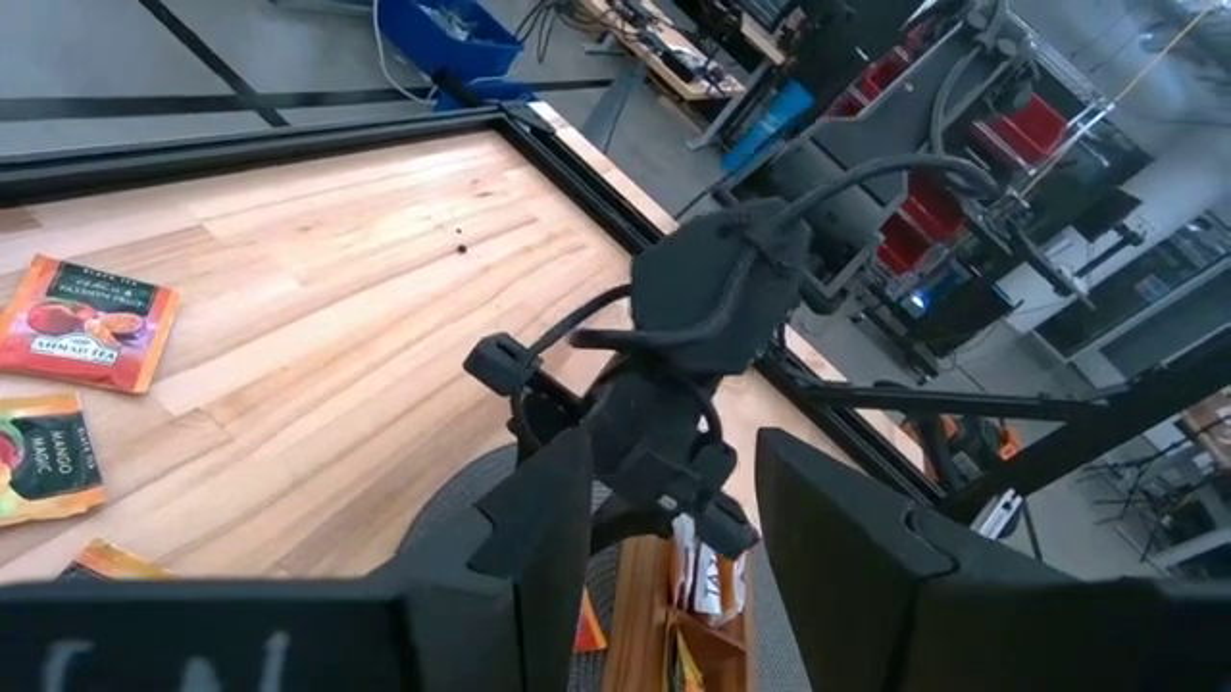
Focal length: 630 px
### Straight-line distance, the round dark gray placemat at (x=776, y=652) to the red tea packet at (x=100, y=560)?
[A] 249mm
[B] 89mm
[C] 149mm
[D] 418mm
D

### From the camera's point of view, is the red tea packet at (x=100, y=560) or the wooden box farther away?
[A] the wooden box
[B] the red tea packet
A

